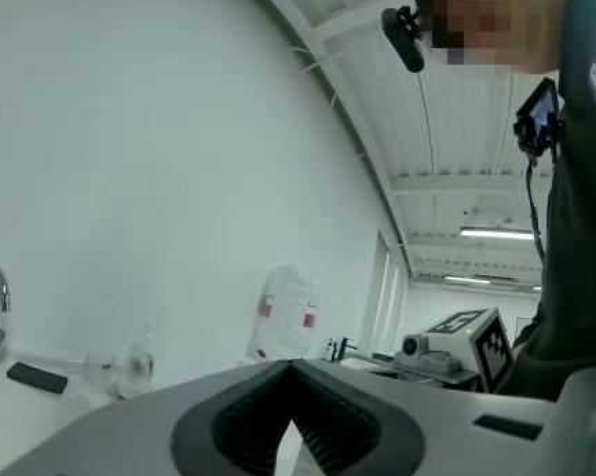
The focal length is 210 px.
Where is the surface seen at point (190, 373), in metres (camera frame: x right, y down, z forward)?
(-0.424, 0.531, 0.657)

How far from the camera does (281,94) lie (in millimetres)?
1130

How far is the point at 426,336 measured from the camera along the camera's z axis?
185 millimetres

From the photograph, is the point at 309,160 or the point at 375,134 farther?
the point at 375,134

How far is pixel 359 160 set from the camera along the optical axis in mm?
2230

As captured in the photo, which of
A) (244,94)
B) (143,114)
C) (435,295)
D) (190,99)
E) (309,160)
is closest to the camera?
(143,114)

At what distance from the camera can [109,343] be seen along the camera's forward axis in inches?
17.34

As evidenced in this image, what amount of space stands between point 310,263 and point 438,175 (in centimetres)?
218.7

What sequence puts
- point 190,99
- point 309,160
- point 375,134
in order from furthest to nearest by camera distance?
point 375,134
point 309,160
point 190,99

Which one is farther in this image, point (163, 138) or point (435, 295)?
point (435, 295)

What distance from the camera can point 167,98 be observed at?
0.60 m

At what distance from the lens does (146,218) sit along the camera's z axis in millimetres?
572

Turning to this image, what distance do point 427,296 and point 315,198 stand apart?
453.3cm

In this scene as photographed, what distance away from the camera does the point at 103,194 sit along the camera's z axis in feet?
1.52

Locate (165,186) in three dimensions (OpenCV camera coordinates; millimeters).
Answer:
(-443, -184, 624)

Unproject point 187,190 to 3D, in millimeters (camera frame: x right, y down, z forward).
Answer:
(-396, -179, 694)

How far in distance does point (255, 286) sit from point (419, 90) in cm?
200.0

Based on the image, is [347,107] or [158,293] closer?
[158,293]

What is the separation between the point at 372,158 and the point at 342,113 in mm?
615

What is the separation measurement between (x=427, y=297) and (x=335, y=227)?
13.726 ft

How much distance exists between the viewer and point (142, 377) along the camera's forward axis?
402mm

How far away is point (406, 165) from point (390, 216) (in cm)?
135.7

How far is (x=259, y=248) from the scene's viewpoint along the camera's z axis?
0.99 metres
